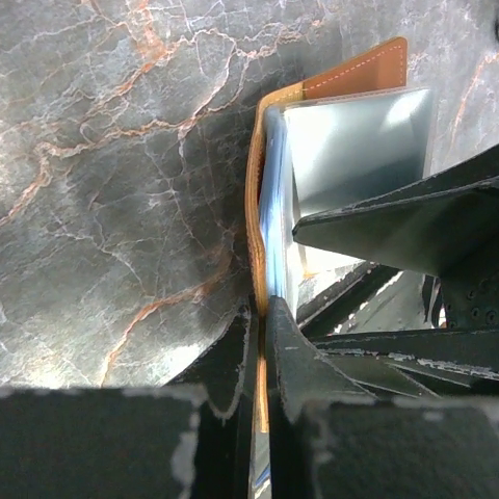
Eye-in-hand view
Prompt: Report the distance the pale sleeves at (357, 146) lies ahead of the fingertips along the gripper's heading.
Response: 8 cm

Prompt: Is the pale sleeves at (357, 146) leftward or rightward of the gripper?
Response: right

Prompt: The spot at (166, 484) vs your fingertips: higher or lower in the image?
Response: lower

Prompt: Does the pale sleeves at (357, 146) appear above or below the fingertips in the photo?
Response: above

